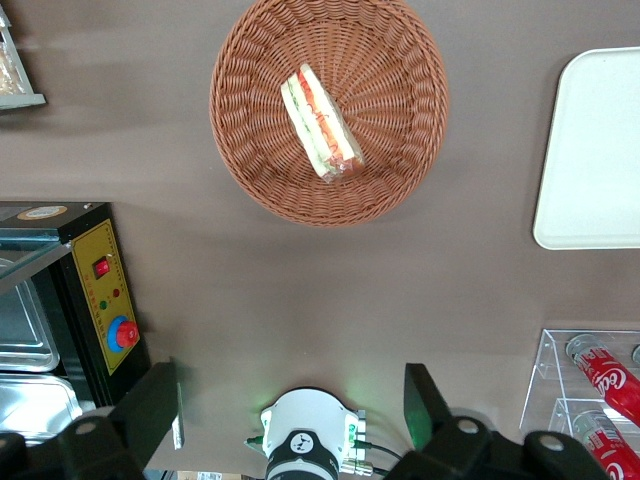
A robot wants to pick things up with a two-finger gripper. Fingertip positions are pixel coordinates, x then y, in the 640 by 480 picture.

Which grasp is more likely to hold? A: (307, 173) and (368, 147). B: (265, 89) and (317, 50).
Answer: A

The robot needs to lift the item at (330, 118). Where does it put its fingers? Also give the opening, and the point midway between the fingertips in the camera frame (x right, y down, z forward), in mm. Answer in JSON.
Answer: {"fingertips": [[292, 140], [343, 105]], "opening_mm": 72, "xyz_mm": [-7, -142, 452]}

